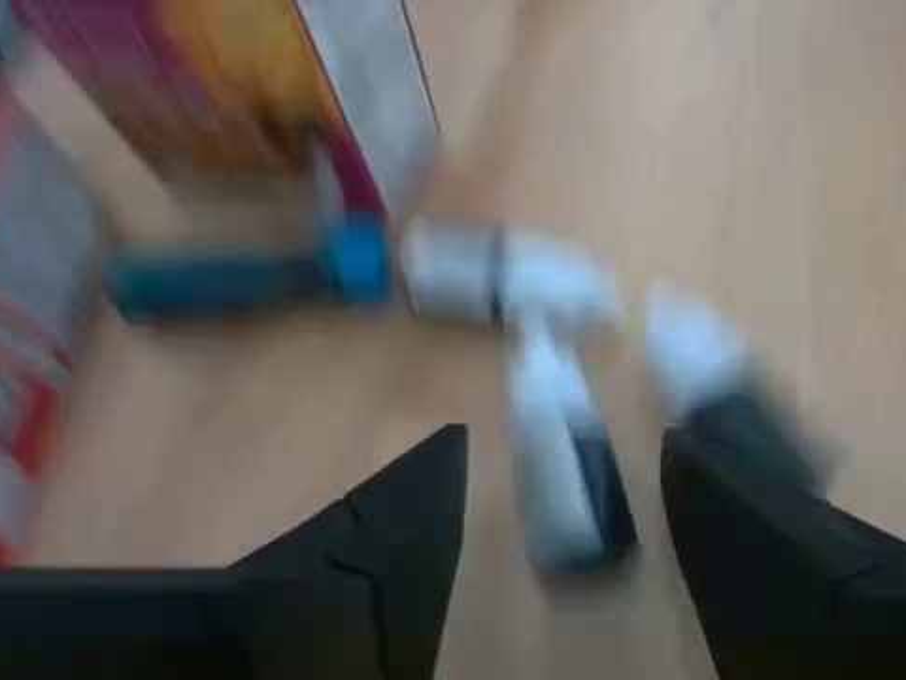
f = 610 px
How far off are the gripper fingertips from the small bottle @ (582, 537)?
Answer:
I estimate 1.6 cm.
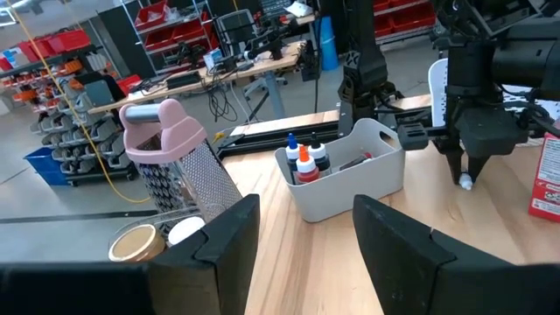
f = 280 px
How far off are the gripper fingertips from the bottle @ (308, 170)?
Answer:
I estimate 30.7 cm.
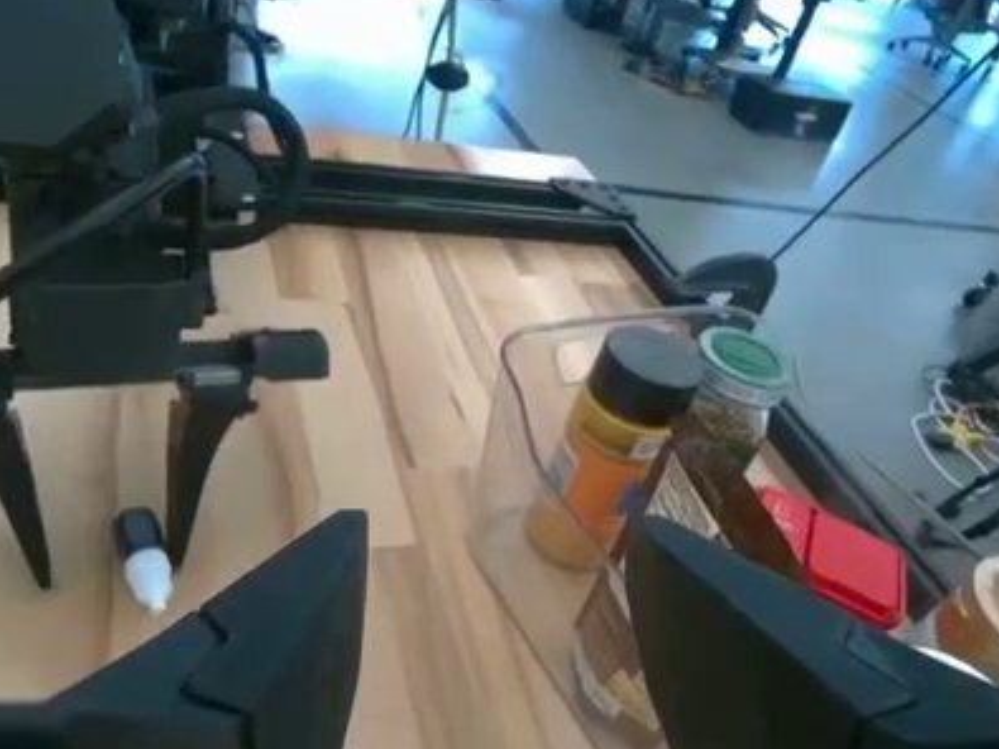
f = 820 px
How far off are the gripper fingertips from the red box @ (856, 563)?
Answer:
I estimate 26.3 cm.
